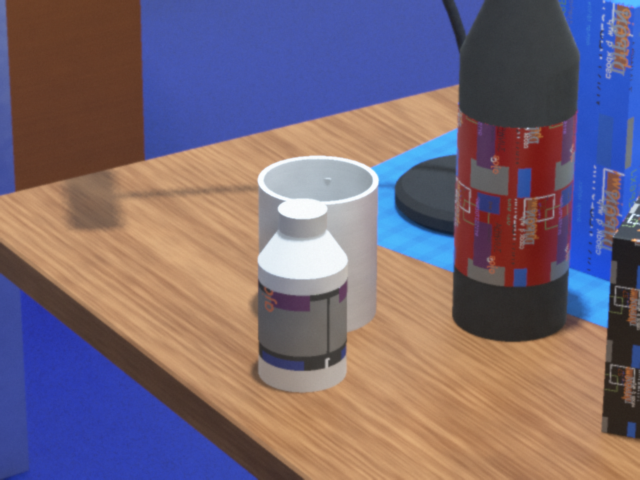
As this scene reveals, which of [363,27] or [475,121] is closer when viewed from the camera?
[475,121]

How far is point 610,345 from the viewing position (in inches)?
58.97

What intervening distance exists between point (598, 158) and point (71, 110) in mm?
2466

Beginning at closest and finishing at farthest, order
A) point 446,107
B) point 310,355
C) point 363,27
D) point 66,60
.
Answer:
point 310,355
point 446,107
point 66,60
point 363,27

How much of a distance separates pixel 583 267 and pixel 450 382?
0.19 meters

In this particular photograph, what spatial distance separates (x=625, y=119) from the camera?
1661mm

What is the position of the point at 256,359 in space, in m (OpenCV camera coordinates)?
(-0.041, 0.077, 1.609)

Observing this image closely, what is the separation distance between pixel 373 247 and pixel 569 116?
6.23 inches

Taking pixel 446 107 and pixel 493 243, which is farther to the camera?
pixel 446 107

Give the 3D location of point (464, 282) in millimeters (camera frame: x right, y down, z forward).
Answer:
(94, 28, 1633)

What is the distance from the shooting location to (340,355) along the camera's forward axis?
1573 millimetres

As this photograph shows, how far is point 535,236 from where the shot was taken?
1602 mm

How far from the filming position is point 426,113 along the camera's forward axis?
78.49 inches

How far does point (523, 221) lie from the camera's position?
1.60 meters

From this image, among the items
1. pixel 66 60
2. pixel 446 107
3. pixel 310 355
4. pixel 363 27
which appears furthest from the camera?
pixel 363 27

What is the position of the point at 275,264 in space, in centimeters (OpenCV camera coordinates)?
(-2.7, 1.5, 154.3)

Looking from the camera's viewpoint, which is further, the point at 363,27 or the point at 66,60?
the point at 363,27

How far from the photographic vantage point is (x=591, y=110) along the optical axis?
167.7 centimetres

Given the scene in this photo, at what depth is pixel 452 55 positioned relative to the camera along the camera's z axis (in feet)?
15.54

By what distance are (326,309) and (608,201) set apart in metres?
0.25

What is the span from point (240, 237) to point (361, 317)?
0.536 ft

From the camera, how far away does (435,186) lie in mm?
1816

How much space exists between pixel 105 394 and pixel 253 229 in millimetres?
1751
